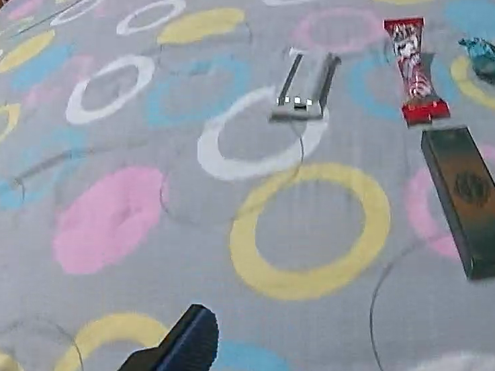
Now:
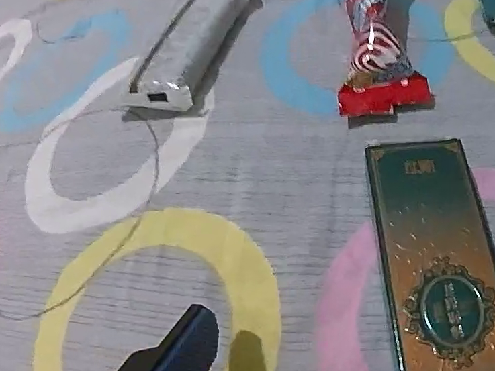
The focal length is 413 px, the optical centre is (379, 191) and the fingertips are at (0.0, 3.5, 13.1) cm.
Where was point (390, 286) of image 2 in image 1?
[443, 179]
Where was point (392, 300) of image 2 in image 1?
[445, 184]
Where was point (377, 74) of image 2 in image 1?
[421, 100]
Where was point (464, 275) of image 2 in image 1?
[475, 176]
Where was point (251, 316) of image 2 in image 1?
[373, 207]
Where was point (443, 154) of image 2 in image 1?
[459, 132]
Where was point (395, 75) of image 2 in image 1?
[430, 100]
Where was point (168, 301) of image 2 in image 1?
[324, 204]
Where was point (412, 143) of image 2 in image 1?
[444, 129]
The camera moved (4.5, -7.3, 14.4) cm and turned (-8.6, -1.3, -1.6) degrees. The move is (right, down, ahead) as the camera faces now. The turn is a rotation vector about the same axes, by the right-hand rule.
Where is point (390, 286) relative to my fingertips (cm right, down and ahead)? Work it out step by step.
In image 1: (443, 179)
Lens distortion: small
With the camera's turn undone = (443, 179) rotated by (8.6, 1.3, 1.6) degrees = (455, 118)
Shift in y = 118 − 286 = -168 px
Pixels from centre = 118 − 191 = -73 px
Depth = (focal length × move down − pixels from centre × move ahead) ÷ shift = (413 × (-7.3) − (-73) × 14.4) ÷ (-168) = (-3014.9 − (-1051.2)) ÷ (-168) = -1963.7 ÷ (-168) = 11.7 cm
Right of the camera = (x − centre x) × depth ÷ focal length = (390 − 379) × 11.7 ÷ 413 = 0.3 cm
Down from the camera = (y − centre y) × depth ÷ focal length = (286 − 191) × 11.7 ÷ 413 = 2.7 cm
From the fingertips = (right, down, depth) − fingertips = (0.3, 2.7, 11.7) − (0.0, 3.5, 13.1) = (0.3, -0.8, -1.4) cm
Would closing now pinch that exact spot? maybe
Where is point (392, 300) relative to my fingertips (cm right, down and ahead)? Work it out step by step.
In image 1: (445, 184)
Lens distortion: small
With the camera's turn undone = (445, 184) rotated by (8.6, 1.3, 1.6) degrees = (457, 123)
Shift in y = 123 − 300 = -177 px
Pixels from centre = 123 − 191 = -68 px
Depth = (focal length × move down − pixels from centre × move ahead) ÷ shift = (413 × (-7.3) − (-68) × 14.4) ÷ (-177) = (-3014.9 − (-979.2)) ÷ (-177) = -2035.7 ÷ (-177) = 11.5 cm
Right of the camera = (x − centre x) × depth ÷ focal length = (392 − 379) × 11.5 ÷ 413 = 0.4 cm
Down from the camera = (y − centre y) × depth ÷ focal length = (300 − 191) × 11.5 ÷ 413 = 3.0 cm
From the fingertips = (right, down, depth) − fingertips = (0.4, 3.0, 11.5) − (0.0, 3.5, 13.1) = (0.4, -0.5, -1.6) cm
Would closing now pinch that exact spot? yes
